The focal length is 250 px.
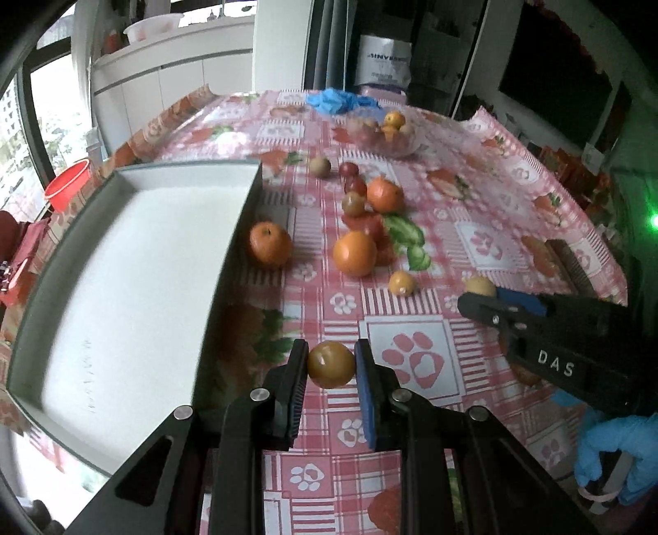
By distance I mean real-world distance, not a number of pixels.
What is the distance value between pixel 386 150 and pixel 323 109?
0.219 metres

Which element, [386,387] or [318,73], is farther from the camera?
[318,73]

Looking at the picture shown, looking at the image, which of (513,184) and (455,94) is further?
(455,94)

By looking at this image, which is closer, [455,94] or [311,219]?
[311,219]

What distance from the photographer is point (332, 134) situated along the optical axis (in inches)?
14.72

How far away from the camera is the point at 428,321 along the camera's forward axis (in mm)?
191

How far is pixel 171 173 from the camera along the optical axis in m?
0.234

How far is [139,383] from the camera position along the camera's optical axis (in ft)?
0.418

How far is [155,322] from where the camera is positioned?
0.511ft

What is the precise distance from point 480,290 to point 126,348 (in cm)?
26.7

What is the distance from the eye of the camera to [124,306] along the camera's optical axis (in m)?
0.157

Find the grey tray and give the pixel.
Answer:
[226,262]

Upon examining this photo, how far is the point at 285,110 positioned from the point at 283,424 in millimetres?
550

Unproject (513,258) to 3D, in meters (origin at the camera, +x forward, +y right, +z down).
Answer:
(0.255, 0.225, -0.029)

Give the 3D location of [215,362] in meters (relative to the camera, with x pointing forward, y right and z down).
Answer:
(0.152, -0.078, 0.054)

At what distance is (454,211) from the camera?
0.938ft

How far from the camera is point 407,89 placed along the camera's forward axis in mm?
1106

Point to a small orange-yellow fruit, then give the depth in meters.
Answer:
(331,364), 0.110 meters

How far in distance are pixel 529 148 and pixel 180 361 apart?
2.925 m
